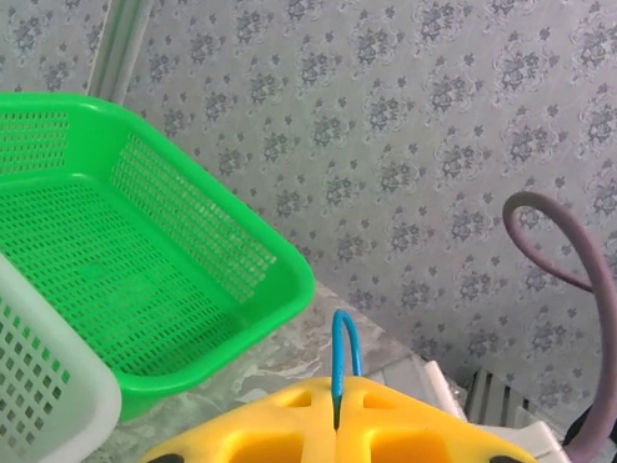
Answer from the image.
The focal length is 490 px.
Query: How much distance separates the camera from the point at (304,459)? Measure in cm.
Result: 6.4
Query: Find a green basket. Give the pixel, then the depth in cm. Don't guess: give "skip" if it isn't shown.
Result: (204,235), 56.3 cm
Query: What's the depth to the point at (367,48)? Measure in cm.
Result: 62.6
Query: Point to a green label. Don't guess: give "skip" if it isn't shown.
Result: skip
